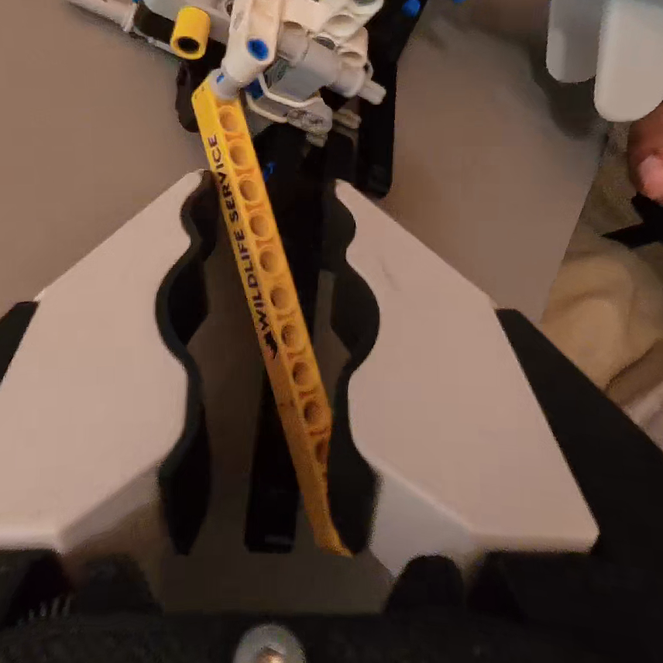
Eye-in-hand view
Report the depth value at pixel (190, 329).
10.9 centimeters

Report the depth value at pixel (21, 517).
6.6 centimeters

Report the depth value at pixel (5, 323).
8.7 centimeters

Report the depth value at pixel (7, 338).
8.5 centimeters

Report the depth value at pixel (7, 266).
12.3 centimeters

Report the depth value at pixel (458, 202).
20.7 centimeters

